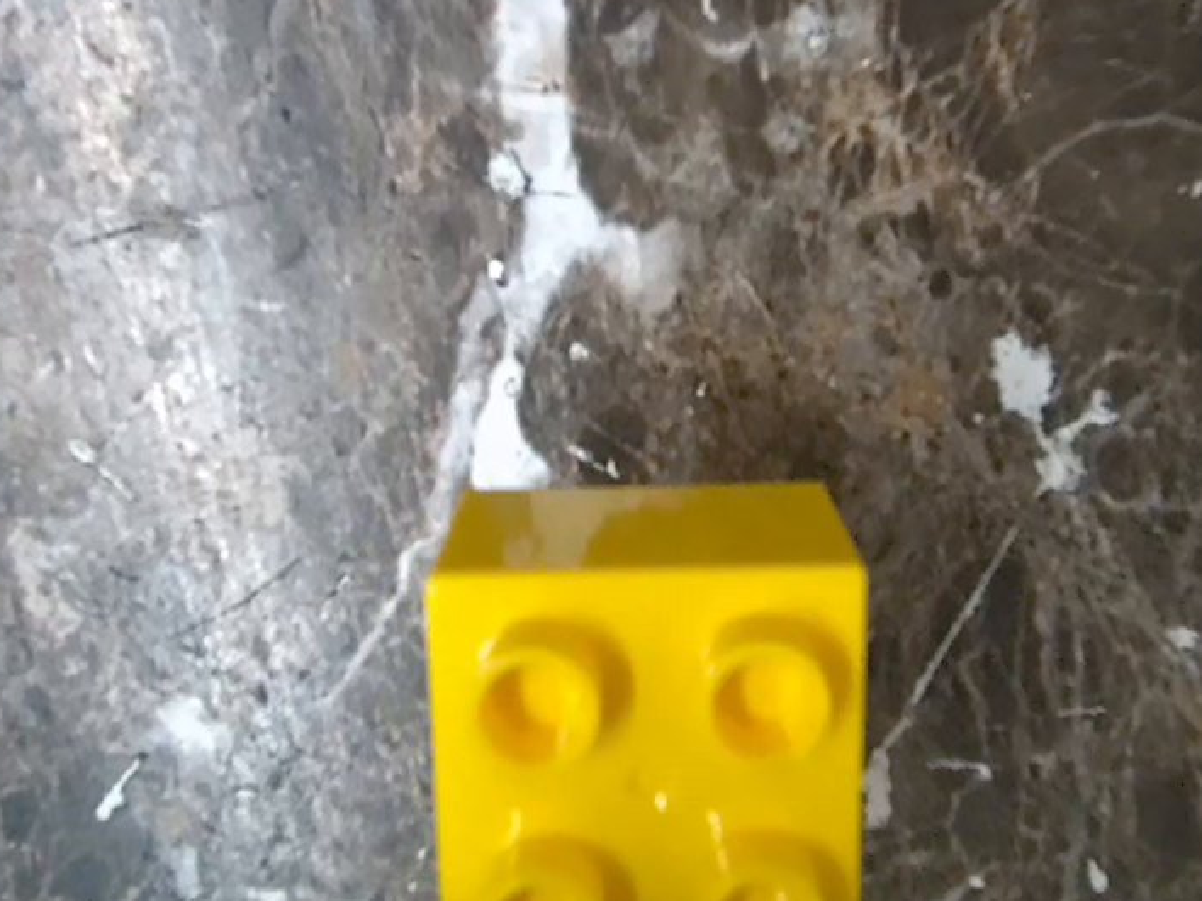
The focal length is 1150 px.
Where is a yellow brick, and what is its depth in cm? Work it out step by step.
Pixel: (649, 625)
Edge pixels: (438, 846), (859, 837)
Size in pixels = sqrt((859 - 438)^2 + (846 - 837)^2) = 421 px
True size ≈ 3.1 cm
Distance from the camera = focal length * true size / size in pixels = 1150 * 3.1 / 421 = 8.5 cm
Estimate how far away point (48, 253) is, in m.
0.14
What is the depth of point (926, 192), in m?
0.14
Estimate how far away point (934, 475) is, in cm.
14.7
